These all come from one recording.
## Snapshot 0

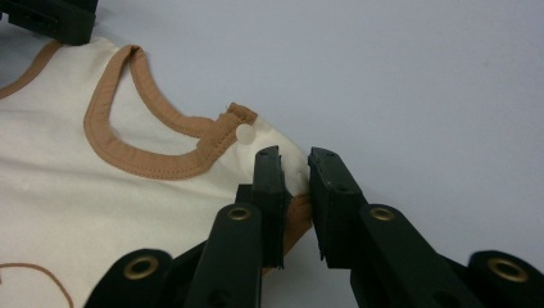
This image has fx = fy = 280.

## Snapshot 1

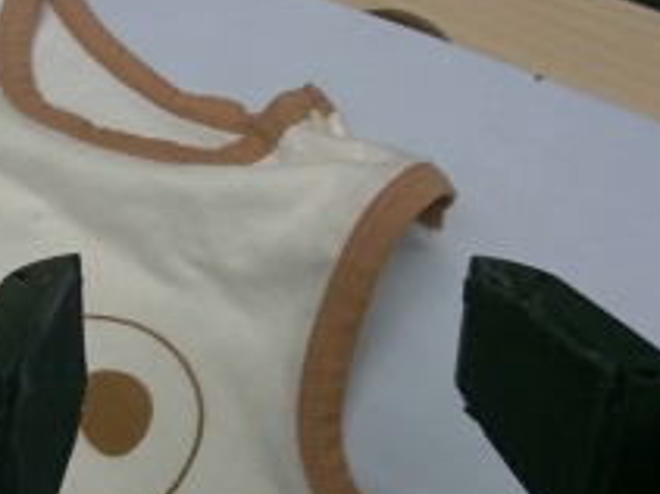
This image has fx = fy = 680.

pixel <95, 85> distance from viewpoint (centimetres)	22.6
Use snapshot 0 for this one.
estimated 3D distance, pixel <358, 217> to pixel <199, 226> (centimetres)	7.2
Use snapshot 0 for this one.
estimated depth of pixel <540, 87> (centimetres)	17.3
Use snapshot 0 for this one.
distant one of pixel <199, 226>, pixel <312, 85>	pixel <312, 85>
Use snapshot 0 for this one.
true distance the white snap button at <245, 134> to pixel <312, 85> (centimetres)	7.2
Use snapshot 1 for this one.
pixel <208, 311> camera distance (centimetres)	19.0
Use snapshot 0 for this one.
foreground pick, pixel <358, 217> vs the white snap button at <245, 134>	pixel <358, 217>
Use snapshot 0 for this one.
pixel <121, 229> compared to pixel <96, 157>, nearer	pixel <121, 229>
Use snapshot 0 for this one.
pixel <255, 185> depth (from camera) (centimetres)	7.7
